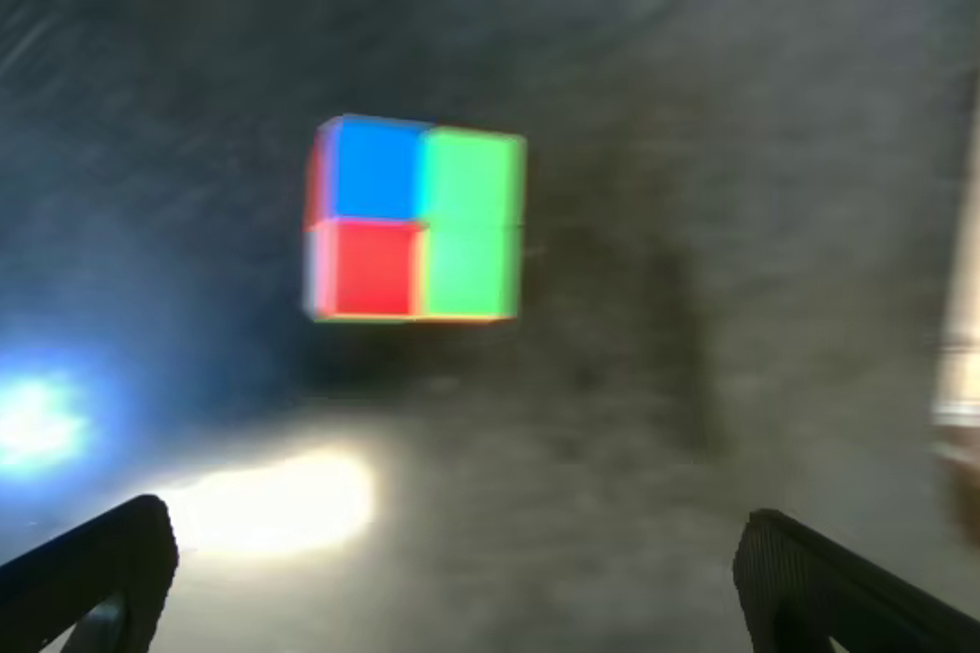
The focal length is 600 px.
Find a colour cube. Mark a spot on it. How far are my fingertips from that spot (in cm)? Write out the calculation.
Where the fingertips would meet: pixel (457, 514), depth ≈ 9.9 cm
Colour cube: pixel (416, 184), depth ≈ 15.3 cm
Ahead = object depth - fingertip depth = 15.3 - 9.9 = 5.4 cm
Right of the fingertips ≈ -1.0 cm
Down from the fingertips ≈ -6.9 cm
Distance = √(ahead² + right² + down²) = √(5.4² + (-1.0)² + (-6.9)²) = 8.8 cm
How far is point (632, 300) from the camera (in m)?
0.227
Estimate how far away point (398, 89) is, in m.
0.198
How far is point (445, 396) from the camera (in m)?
0.209
